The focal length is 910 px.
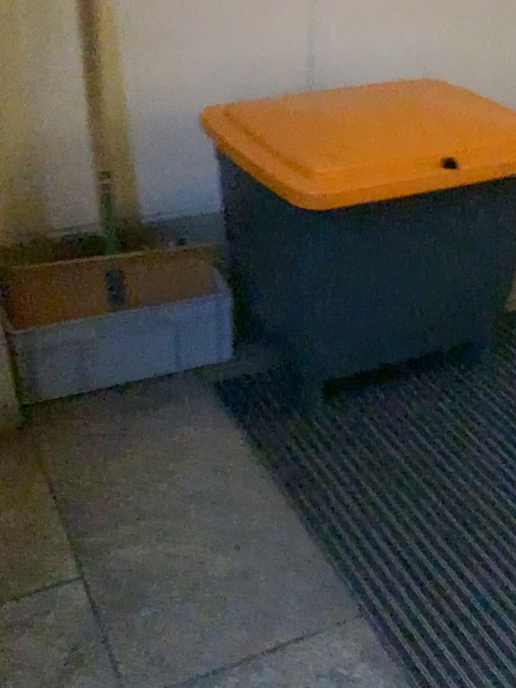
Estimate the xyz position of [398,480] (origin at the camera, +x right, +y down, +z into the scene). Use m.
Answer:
(0.34, 0.33, 2.20)

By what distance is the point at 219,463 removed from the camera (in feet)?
7.39

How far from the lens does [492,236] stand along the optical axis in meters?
2.29

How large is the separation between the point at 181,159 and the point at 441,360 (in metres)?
0.97

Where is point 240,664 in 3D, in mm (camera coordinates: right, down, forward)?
(-32, 607, 1742)

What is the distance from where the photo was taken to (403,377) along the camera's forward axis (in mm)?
2545

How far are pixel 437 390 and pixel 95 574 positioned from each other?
107cm

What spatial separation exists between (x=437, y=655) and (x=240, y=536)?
0.51m

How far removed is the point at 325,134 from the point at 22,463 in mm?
1082

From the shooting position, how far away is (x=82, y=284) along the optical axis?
2.45 m

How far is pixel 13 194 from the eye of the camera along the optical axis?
2.53 metres

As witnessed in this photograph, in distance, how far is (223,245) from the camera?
8.71ft

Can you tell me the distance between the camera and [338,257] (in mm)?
2115

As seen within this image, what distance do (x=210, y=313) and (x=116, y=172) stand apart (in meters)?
0.46

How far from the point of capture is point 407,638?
1.79 m

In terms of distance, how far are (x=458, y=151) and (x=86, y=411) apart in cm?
116

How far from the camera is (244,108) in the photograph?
2.43m

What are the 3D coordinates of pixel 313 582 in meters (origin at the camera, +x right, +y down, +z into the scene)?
(0.12, 0.50, 1.92)
